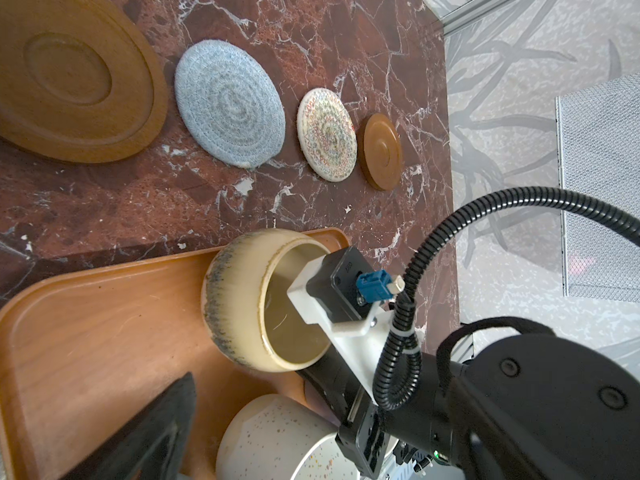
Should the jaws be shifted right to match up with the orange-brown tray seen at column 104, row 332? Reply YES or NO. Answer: NO
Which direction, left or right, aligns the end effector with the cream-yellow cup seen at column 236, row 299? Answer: left
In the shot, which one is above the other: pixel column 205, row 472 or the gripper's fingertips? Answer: the gripper's fingertips
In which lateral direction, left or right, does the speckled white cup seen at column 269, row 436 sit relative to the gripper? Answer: left
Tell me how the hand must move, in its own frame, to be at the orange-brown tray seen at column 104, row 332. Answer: 14.5 cm to the left, then 4.7 cm down, then 7.7 cm forward
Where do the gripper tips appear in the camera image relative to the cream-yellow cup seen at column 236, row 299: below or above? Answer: below
